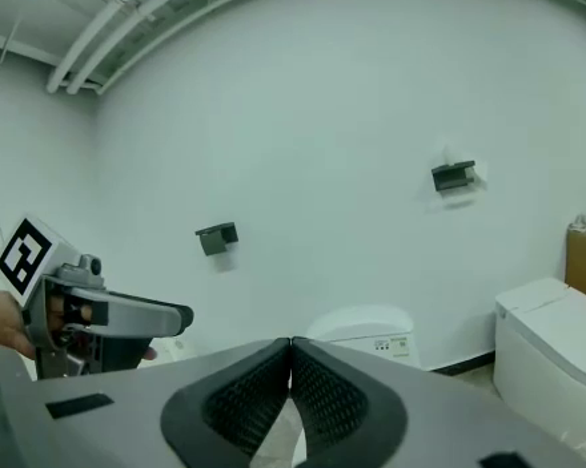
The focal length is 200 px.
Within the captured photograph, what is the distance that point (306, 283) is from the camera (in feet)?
3.027

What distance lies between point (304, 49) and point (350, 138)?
551 mm

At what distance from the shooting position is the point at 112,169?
1183mm

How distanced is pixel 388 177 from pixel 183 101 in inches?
47.62

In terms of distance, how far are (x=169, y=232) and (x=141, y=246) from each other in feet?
1.002

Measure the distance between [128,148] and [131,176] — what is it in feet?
0.708

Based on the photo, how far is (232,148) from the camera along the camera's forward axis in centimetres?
93.8

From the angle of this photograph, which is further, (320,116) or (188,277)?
(188,277)

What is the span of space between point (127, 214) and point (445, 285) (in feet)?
6.356

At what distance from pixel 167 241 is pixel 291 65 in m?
1.186

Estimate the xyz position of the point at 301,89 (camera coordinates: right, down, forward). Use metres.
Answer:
(0.040, -0.685, 0.830)

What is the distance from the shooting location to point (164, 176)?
105.6 cm

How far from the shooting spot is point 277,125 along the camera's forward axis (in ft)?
2.871

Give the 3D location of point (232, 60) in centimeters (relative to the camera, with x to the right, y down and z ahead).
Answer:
(-33.9, -97.0, 88.7)

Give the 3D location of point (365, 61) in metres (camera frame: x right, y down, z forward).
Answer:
(0.342, -0.818, 0.745)

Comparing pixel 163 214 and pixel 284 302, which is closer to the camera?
pixel 284 302

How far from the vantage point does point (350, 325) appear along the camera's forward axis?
23.81 inches

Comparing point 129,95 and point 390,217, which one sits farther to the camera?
point 129,95

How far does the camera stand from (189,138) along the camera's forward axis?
992 mm

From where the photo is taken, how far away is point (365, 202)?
0.826 m

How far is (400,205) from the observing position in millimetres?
793
